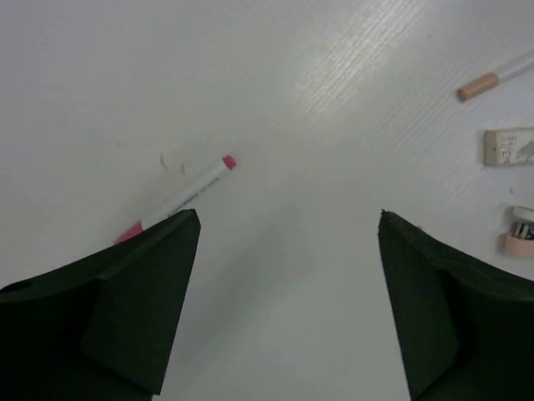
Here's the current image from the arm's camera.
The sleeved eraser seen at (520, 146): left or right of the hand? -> right
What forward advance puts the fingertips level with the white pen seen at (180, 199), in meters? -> around 0.099 meters
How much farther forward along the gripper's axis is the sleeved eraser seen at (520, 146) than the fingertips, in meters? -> around 0.133 meters
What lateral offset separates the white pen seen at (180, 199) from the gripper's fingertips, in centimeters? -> 9.2 centimeters left
